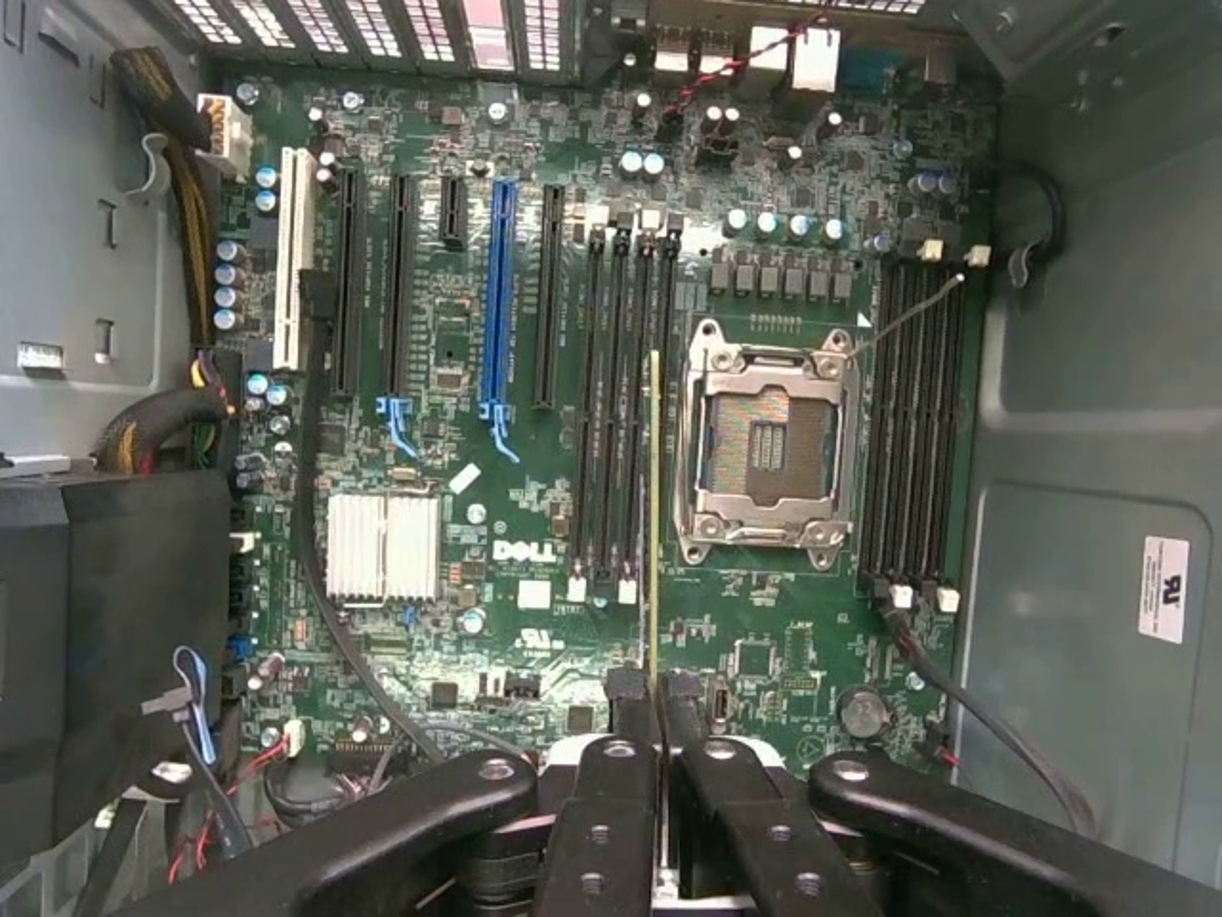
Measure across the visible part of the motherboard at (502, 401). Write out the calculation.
True size ≈ 30.5 cm
Edge pixels: (246, 392), (971, 420)
Size in pixels = sqrt((971 - 246)^2 + (420 - 392)^2) = 726 px
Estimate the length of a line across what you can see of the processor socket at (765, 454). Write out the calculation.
True size ≈ 8.4 cm
Edge pixels: (760, 545), (772, 347)
Size in pixels = sqrt((772 - 760)^2 + (545 - 347)^2) = 198 px
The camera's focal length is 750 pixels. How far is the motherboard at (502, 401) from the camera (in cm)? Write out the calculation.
Depth = focal length * true size / size in pixels = 750 * 30.5 / 726 = 31.5 cm
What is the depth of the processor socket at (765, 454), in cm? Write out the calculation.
Depth = focal length * true size / size in pixels = 750 * 8.4 / 198 = 31.8 cm
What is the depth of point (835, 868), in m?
0.077
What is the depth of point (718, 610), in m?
0.326
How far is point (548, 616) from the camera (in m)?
0.322
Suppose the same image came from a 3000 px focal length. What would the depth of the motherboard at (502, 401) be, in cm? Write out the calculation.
Depth = focal length * true size / size in pixels = 3000 * 30.5 / 726 = 126.0 cm
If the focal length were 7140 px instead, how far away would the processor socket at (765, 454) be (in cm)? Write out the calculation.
Depth = focal length * true size / size in pixels = 7140 * 8.4 / 198 = 302.9 cm
